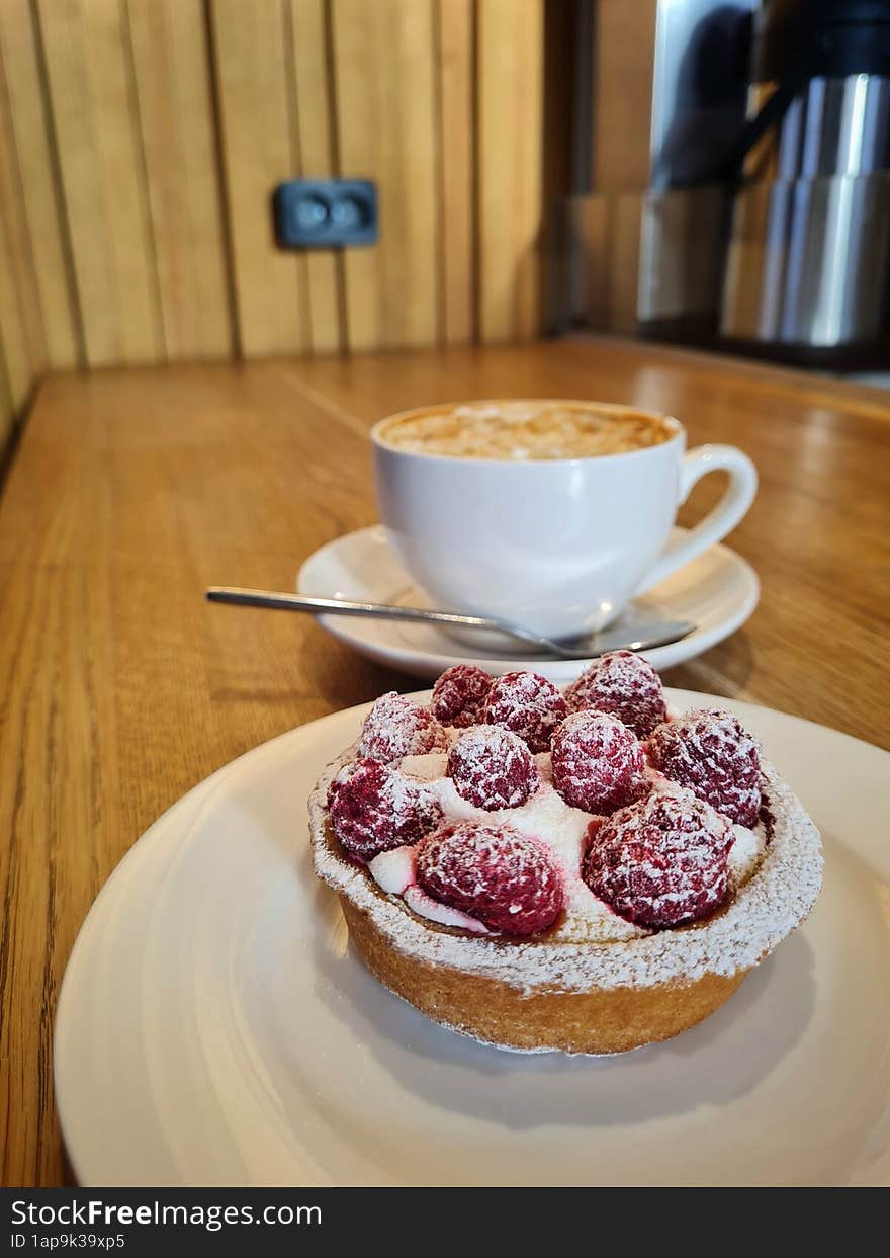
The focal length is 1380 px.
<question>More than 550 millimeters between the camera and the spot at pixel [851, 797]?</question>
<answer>nope</answer>
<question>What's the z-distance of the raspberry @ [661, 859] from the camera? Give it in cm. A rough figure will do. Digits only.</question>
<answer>26</answer>
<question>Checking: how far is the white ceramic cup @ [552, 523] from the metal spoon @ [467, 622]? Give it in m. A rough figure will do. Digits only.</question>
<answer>0.04</answer>
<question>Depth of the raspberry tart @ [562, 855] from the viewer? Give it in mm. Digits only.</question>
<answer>277</answer>
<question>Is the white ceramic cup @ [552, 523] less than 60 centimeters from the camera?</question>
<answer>yep</answer>
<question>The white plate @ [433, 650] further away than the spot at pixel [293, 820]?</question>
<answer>yep</answer>
